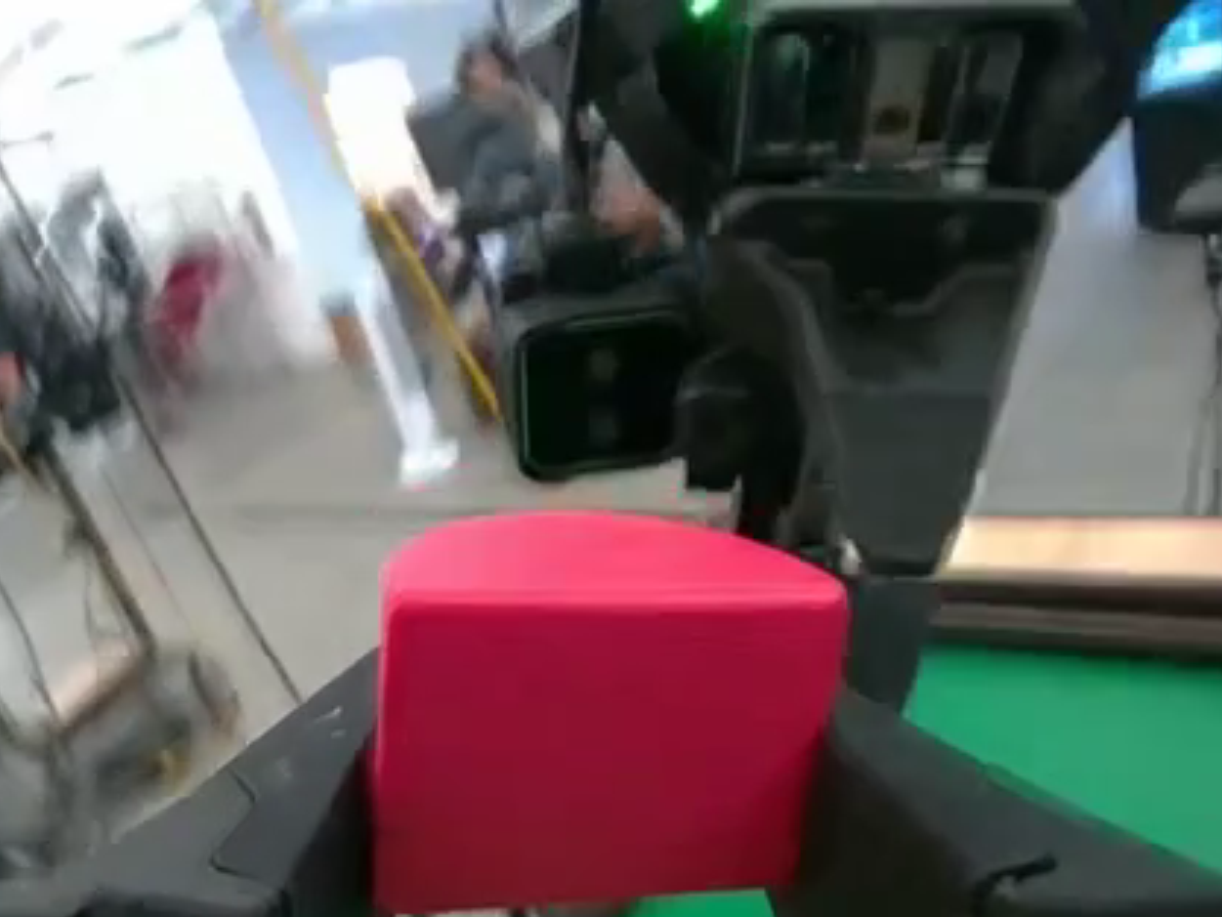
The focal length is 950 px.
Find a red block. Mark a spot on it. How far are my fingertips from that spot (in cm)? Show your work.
Where the fingertips would meet: pixel (567, 702), depth ~ 11.0 cm
Red block: pixel (611, 646), depth ~ 7.8 cm
Ahead = object depth - fingertip depth = 7.8 - 11.0 = -3.2 cm
Right of the fingertips ~ 0.1 cm
Down from the fingertips ~ -1.0 cm
Total distance = sqrt(ahead**2 + right**2 + down**2) = sqrt((-3.2)**2 + 0.1**2 + (-1.0)**2) = 3.4 cm
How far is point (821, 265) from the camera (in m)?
0.178
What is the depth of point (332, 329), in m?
4.883
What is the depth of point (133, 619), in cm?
280.5
